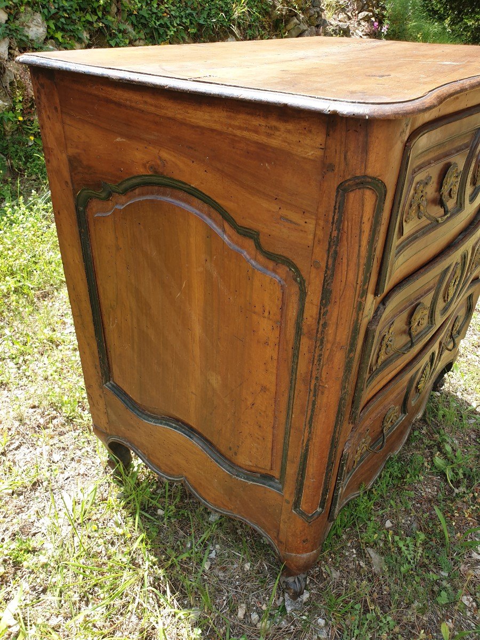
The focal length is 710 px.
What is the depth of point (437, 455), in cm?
168.1
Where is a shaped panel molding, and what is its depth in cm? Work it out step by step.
Position in the image: (194, 321)
Endpoints: (120, 183), (279, 490)
Size in pixels = √((279 - 120)² + (490 - 183)²) = 346 px
True size ≈ 55.0 cm
Depth = focal length · true size / size in pixels = 710 · 55.0 / 346 = 112.9 cm
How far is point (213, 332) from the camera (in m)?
1.110
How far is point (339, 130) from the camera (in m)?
0.845
